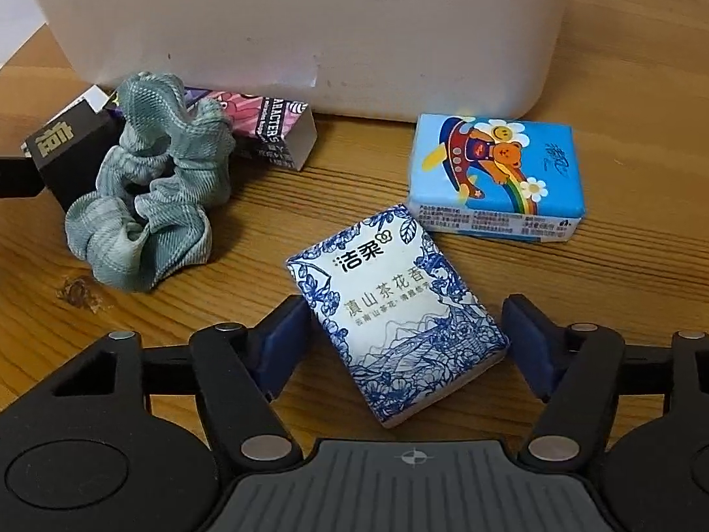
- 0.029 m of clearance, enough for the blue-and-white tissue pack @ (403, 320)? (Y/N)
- N
